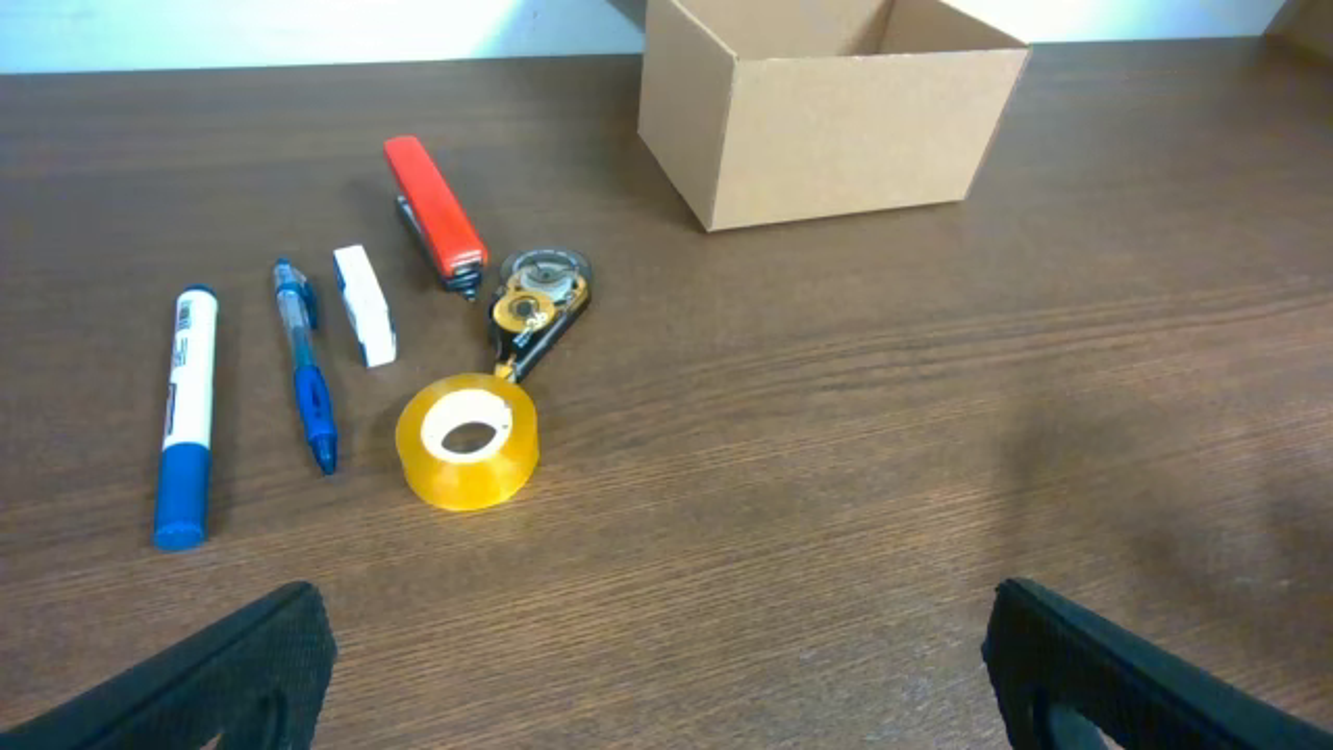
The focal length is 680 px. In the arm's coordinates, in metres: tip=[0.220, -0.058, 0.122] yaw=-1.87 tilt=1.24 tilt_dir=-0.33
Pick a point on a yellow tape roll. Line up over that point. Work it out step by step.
Yellow tape roll: at (465, 480)
Going straight down, the gripper lands: below the picture
Error right in the picture ~ -0.063 m
Error up in the picture ~ 0.106 m
Picture right, in the arm's axes = (cos(yaw), sin(yaw)) = (cos(-1.87), sin(-1.87)) = (-0.295, -0.956)
Picture up, in the arm's axes = (-sin(yaw), cos(yaw)) = (0.956, -0.295)
Move = error right * picture right + error up * picture up = -0.063 * (-0.295, -0.956) + 0.106 * (0.956, -0.295) = (0.120, 0.029) m
Goal = tip + move = (0.220, -0.058) + (0.120, 0.029) = (0.340, -0.029) m
Length of the move = sqrt(0.120**2 + 0.029**2) = 0.123 m
Lined up to begin with (within 0.02 m)? 0.123 >= 0.02, so no
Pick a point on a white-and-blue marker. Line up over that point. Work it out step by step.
White-and-blue marker: at (182, 476)
Going straight down, the gripper lands: below the picture
Error right in the picture ~ -0.164 m
Error up in the picture ~ 0.101 m
Picture right, in the arm's axes = (cos(yaw), sin(yaw)) = (cos(-1.87), sin(-1.87)) = (-0.295, -0.956)
Picture up, in the arm's axes = (-sin(yaw), cos(yaw)) = (0.956, -0.295)
Move = error right * picture right + error up * picture up = -0.164 * (-0.295, -0.956) + 0.101 * (0.956, -0.295) = (0.145, 0.127) m
Goal = tip + move = (0.220, -0.058) + (0.145, 0.127) = (0.365, 0.069) m
Length of the move = sqrt(0.145**2 + 0.127**2) = 0.193 m
Lined up to begin with (within 0.02 m)? 0.193 >= 0.02, so no
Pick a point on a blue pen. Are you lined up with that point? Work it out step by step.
Blue pen: at (298, 309)
Going straight down, the gripper lands: below the picture
Error right in the picture ~ -0.160 m
Error up in the picture ~ 0.200 m
Picture right, in the arm's axes = (cos(yaw), sin(yaw)) = (cos(-1.87), sin(-1.87)) = (-0.295, -0.956)
Picture up, in the arm's axes = (-sin(yaw), cos(yaw)) = (0.956, -0.295)
Move = error right * picture right + error up * picture up = -0.160 * (-0.295, -0.956) + 0.200 * (0.956, -0.295) = (0.238, 0.094) m
Goal = tip + move = (0.220, -0.058) + (0.238, 0.094) = (0.458, 0.036) m
Length of the move = sqrt(0.238**2 + 0.094**2) = 0.256 m
Lined up (within 0.02 m)? 0.256 >= 0.02, so no
